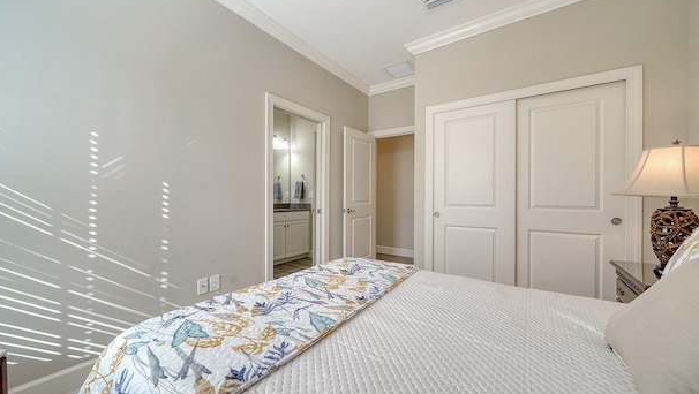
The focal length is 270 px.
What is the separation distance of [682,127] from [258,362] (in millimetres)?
2852

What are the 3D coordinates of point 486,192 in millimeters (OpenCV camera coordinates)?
(1288, -40, 2509)

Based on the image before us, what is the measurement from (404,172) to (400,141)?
601 millimetres

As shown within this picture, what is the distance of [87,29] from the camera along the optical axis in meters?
1.57

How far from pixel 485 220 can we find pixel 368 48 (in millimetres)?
2178

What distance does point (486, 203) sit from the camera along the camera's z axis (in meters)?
2.51

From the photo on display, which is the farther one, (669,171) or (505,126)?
(505,126)

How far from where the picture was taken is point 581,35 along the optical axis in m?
2.10

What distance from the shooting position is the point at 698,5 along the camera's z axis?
1.64 metres

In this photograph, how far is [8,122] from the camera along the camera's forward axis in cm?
135

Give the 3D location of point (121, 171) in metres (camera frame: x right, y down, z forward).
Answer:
(-1.38, -0.16, 1.69)

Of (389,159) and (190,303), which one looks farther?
(389,159)

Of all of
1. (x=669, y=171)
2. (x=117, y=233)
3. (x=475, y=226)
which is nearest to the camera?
(x=669, y=171)

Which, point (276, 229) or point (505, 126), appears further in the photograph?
point (276, 229)

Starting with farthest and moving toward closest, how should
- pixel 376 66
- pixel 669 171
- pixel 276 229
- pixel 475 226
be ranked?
pixel 276 229 → pixel 376 66 → pixel 475 226 → pixel 669 171

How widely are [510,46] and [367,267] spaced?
93.6 inches

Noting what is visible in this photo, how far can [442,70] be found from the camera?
109 inches

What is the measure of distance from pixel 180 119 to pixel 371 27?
1.89 metres

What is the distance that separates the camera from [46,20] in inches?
57.0

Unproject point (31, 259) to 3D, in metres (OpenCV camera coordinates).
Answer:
(-1.60, 0.32, 1.42)

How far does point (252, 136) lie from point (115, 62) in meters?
0.96

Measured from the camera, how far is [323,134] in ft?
10.7

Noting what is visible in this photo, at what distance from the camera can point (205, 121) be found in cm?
210
